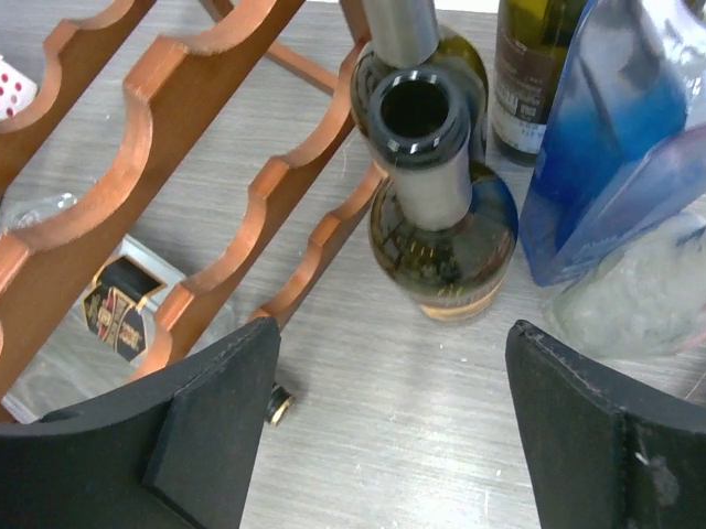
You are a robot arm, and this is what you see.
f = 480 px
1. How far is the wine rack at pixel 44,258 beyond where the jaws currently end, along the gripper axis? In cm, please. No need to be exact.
4 cm
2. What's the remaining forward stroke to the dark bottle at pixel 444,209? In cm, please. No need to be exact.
5 cm
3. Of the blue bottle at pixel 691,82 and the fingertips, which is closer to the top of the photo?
the blue bottle at pixel 691,82
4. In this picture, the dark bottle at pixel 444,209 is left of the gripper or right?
right
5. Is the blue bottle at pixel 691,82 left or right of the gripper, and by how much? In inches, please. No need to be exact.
right: 3 in
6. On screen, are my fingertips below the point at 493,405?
no
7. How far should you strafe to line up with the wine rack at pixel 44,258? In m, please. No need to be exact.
left: 0.13 m
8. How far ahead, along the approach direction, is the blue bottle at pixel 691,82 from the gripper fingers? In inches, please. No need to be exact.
2 in
